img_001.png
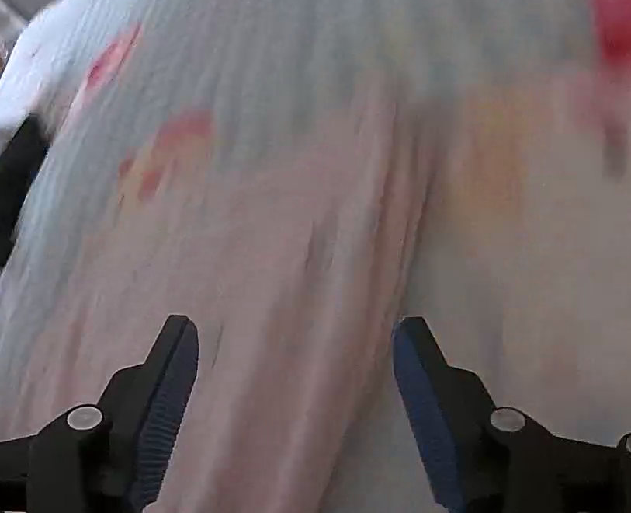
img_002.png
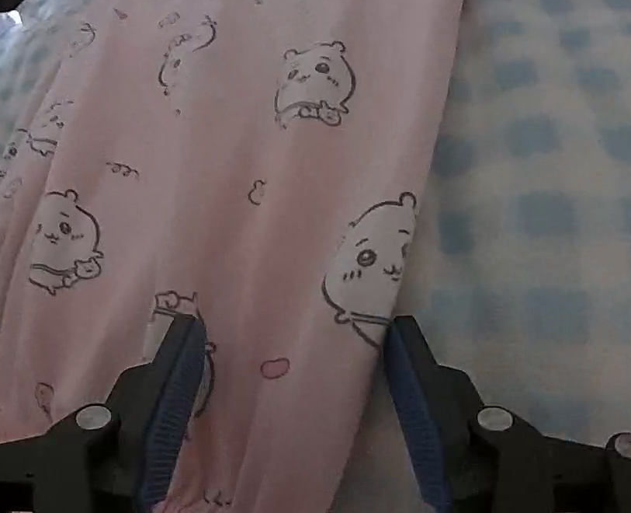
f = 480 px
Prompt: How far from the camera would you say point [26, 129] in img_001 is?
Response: 0.522 m

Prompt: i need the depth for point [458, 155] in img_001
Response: 0.177 m

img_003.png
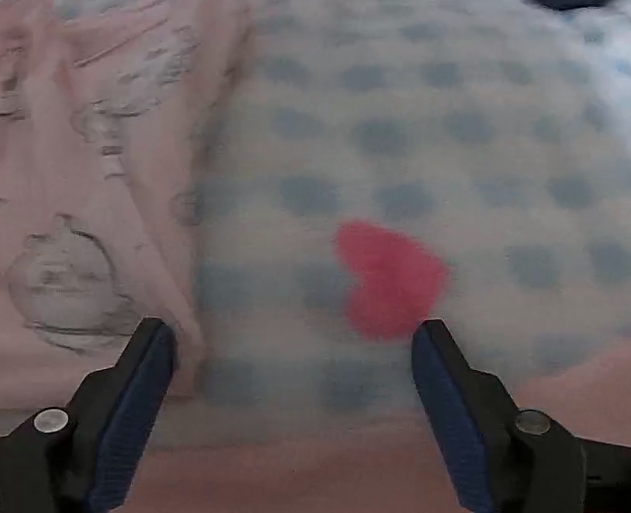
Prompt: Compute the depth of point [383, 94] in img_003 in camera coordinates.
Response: 0.162 m

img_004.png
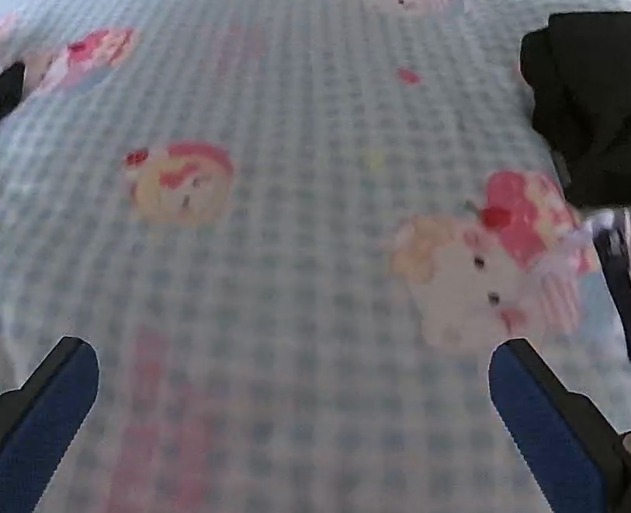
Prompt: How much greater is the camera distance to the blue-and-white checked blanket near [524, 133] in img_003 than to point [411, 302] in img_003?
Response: 0.027 m

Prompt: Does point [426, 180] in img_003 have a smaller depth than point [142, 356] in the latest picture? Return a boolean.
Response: true

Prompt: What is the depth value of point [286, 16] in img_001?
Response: 0.317 m

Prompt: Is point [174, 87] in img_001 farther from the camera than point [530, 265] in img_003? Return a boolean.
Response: true

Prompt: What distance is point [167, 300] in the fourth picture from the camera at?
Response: 0.362 m

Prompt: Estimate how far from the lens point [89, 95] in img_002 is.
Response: 0.209 m

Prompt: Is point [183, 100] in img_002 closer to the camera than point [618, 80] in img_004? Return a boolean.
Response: true

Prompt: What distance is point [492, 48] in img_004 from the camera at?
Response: 0.608 m

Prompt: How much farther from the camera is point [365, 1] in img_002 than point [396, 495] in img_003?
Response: 0.073 m

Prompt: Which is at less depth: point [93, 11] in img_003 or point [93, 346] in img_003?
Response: point [93, 346] in img_003

